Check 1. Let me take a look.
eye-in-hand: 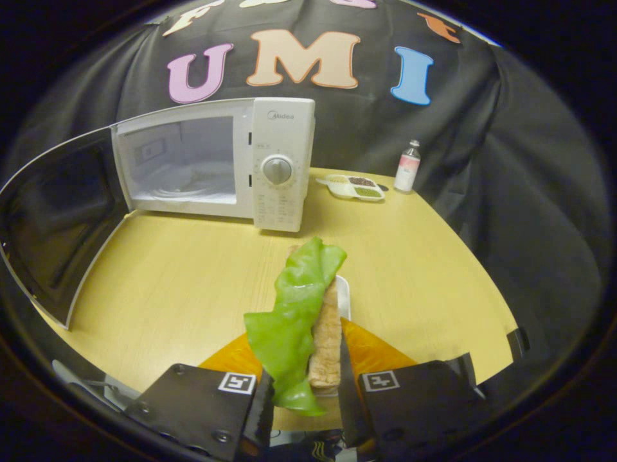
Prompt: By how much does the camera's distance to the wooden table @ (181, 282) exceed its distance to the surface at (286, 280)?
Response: ~128 mm

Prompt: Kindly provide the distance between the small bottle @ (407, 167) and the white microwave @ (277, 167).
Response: ~439 mm

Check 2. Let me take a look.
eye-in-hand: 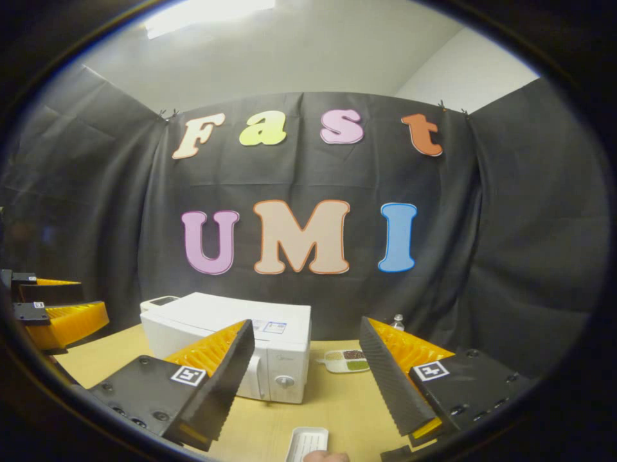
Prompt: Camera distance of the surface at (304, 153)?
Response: ~765 mm

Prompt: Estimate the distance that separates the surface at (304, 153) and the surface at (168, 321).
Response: ~791 mm

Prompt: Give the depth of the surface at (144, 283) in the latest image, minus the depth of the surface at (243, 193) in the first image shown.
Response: 398 mm

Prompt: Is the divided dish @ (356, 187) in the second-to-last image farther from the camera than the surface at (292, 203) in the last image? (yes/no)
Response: No

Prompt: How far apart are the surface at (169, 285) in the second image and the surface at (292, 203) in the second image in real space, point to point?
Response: ~719 mm

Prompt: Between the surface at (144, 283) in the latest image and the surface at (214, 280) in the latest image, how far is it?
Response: ~430 mm

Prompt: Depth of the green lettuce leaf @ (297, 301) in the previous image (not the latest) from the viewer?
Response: ~100 mm

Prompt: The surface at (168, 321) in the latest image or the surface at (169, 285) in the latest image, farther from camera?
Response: The surface at (169, 285) in the latest image

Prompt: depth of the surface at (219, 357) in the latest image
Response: ~87 mm

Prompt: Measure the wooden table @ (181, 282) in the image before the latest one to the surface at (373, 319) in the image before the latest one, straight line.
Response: ~263 mm

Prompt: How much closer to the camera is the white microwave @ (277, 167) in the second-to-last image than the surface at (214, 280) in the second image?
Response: 485 mm

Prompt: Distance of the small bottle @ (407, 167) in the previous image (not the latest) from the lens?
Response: ~530 mm

